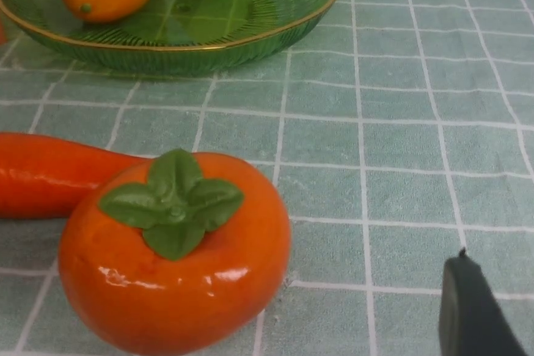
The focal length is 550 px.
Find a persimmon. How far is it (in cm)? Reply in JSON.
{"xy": [175, 248], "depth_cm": 19.4}
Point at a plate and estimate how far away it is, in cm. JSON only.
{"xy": [208, 27], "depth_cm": 41.4}
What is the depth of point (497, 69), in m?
0.391
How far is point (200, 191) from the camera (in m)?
0.213
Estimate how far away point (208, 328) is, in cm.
19.6
